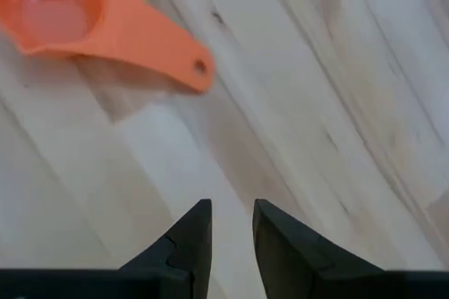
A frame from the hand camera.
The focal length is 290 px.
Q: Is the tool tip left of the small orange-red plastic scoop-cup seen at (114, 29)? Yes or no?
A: no
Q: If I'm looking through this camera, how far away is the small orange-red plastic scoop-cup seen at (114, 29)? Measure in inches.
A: 6.2 inches
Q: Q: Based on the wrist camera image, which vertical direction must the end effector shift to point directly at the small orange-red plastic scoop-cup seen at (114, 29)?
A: up
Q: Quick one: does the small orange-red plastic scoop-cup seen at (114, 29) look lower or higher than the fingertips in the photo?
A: higher
